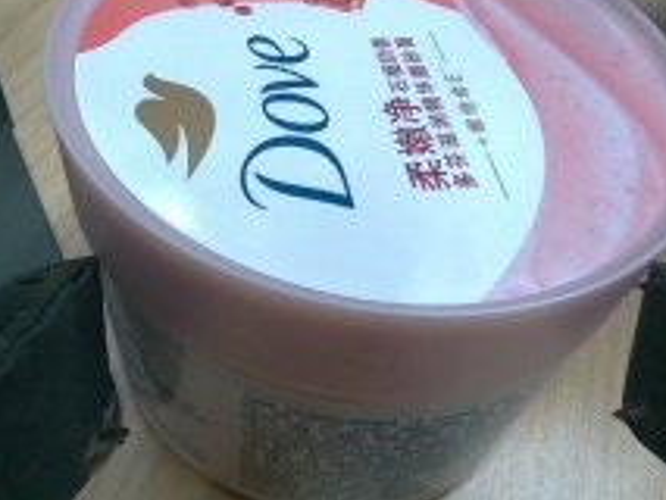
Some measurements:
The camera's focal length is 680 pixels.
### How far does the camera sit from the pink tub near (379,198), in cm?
8.6 centimetres.

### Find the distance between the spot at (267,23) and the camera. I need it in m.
0.105 metres.

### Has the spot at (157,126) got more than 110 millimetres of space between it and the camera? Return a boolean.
False

